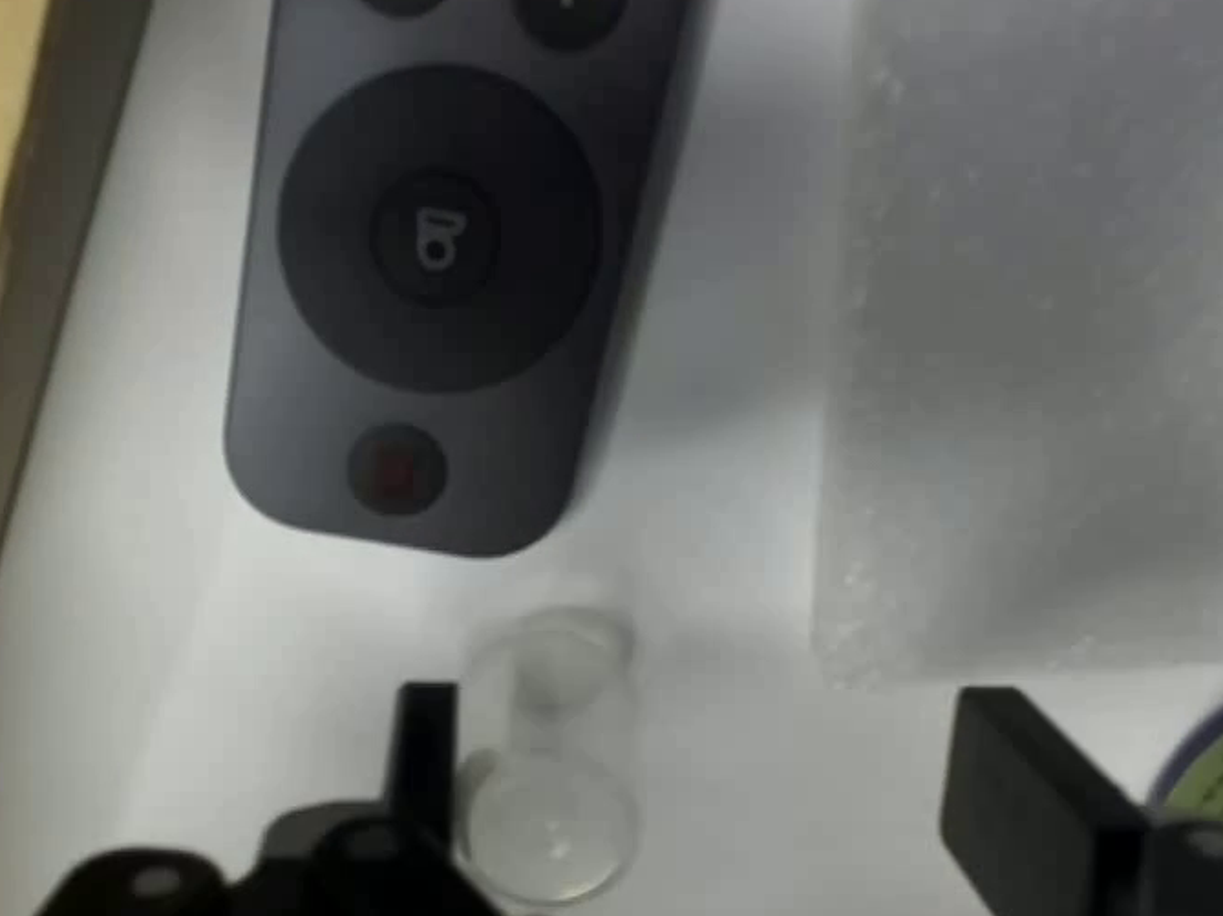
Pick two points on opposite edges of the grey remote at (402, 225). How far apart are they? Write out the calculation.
Actual size ≈ 4.6 cm
Edge pixels: (252, 206), (633, 255)
Size in pixels = √((633 − 252)² + (255 − 206)²) = 384 px
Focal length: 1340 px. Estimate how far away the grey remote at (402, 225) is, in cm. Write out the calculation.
Distance = focal length × actual size / size in pixels = 1340 × 4.6 / 384 = 16.1 cm
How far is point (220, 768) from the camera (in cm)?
20.2
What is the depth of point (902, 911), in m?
0.215
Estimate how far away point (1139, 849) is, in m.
0.126
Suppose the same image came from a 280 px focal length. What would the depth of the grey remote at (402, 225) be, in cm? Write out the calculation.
Distance = focal length × actual size / size in pixels = 280 × 4.6 / 384 = 3.4 cm
